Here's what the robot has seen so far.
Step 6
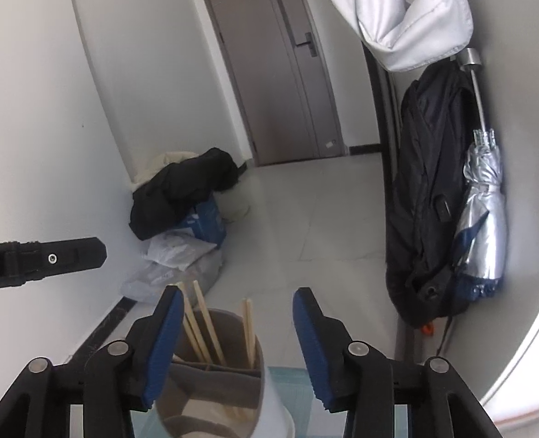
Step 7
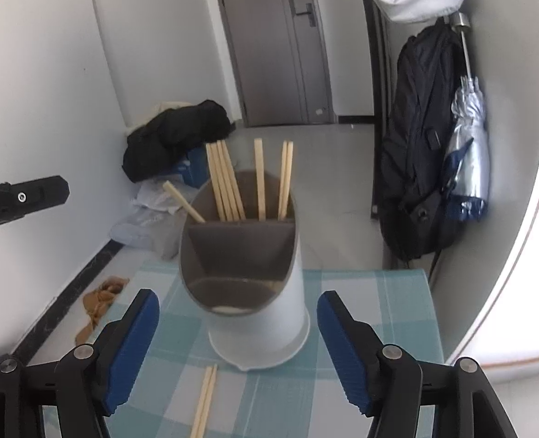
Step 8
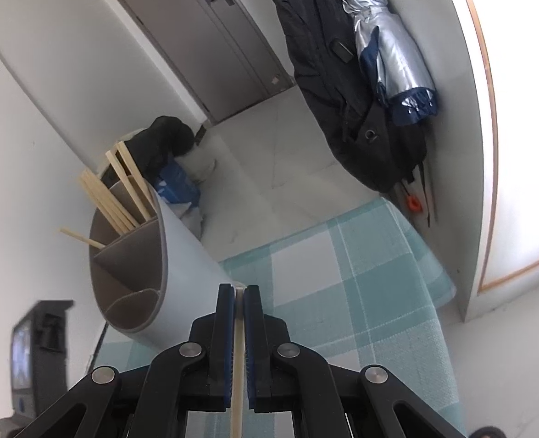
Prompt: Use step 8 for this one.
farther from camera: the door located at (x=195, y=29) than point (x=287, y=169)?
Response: Yes.

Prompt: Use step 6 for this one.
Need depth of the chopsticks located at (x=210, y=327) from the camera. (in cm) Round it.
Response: 24

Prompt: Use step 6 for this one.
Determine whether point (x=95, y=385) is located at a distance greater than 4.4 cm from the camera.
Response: Yes.

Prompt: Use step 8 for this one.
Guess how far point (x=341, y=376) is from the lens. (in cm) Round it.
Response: 7

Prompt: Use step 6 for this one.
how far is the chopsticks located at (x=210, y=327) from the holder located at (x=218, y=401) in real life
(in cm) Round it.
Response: 9

